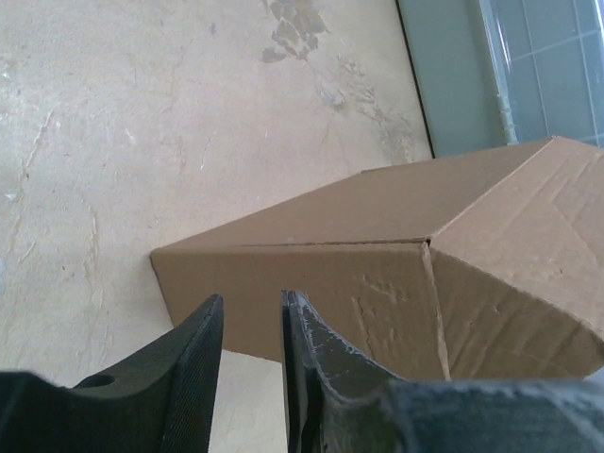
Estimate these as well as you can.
How far is the brown cardboard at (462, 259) from where the fingertips are? No need to be exact.
Answer:
About 3 in.
